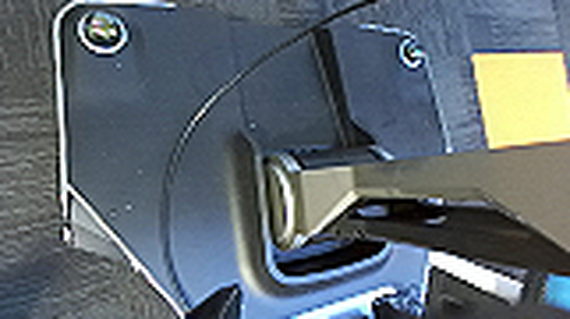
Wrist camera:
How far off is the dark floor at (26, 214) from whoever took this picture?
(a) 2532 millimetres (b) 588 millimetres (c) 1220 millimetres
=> b
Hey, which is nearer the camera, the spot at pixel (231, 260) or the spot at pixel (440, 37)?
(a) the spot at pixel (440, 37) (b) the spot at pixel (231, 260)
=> b
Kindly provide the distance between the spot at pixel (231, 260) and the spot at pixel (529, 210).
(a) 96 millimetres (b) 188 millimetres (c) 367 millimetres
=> c
